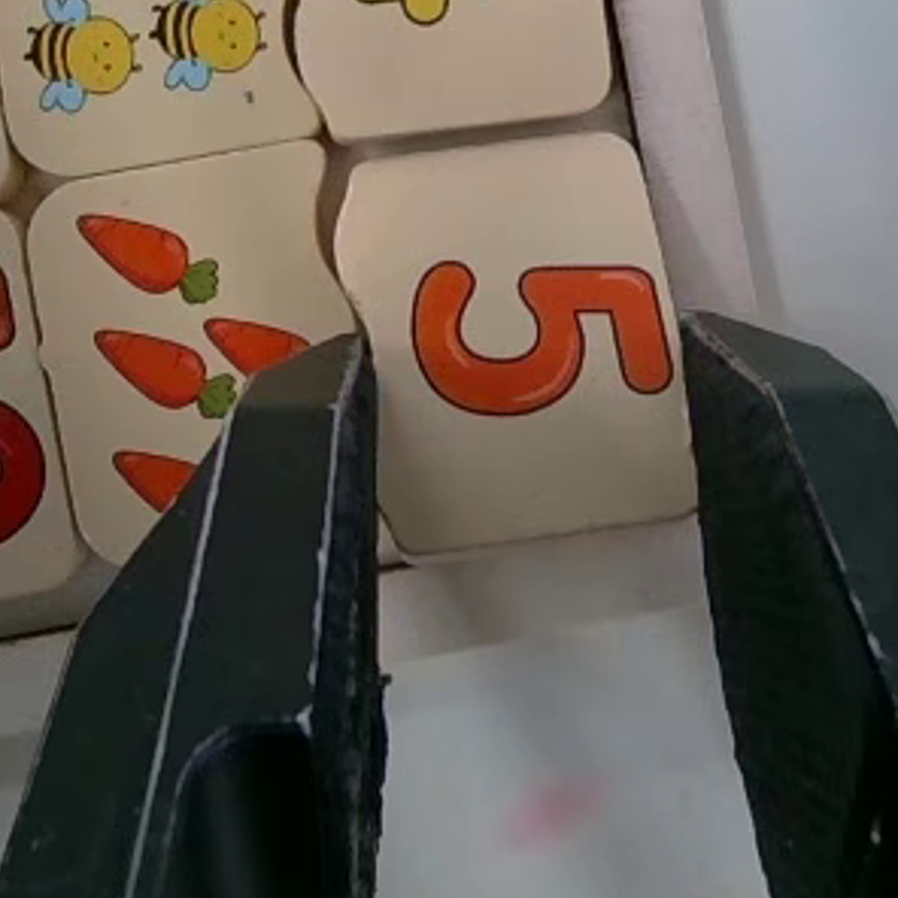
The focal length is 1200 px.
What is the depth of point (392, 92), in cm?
10.9
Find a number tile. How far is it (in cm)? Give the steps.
Pixel: (505, 280)
Endpoints: (482, 146), (545, 532)
Span in pixels = sqrt((545 - 482)^2 + (532 - 146)^2) = 391 px
Actual span: about 3.5 cm
Depth = focal length * actual span / span in pixels = 1200 * 3.5 / 391 = 10.7 cm
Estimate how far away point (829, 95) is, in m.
0.116
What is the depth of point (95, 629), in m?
0.066
